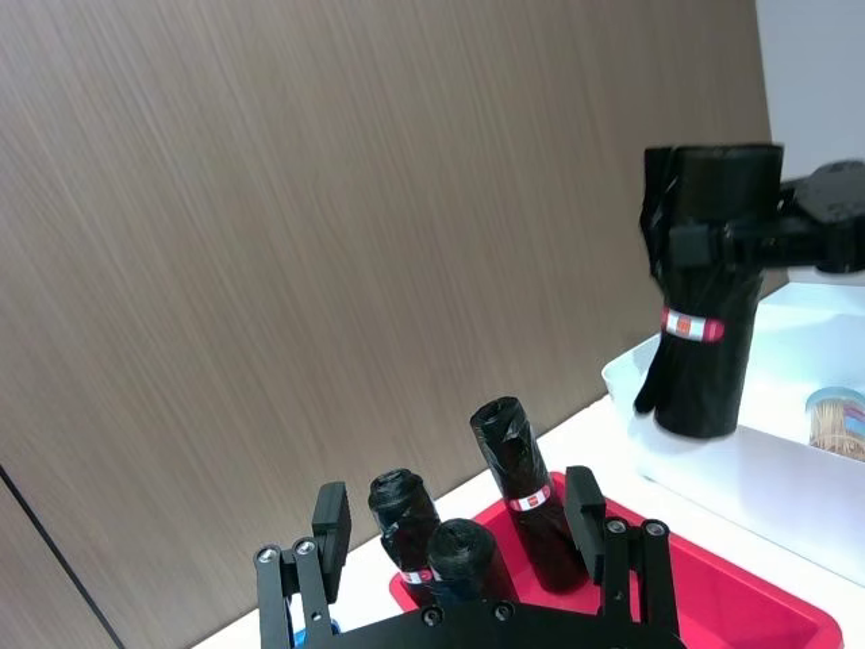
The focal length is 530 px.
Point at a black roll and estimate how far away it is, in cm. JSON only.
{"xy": [466, 561], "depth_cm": 27.7}
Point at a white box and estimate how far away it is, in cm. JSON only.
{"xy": [798, 494], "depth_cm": 37.6}
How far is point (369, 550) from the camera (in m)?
0.57
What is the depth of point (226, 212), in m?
0.48
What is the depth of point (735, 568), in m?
0.33
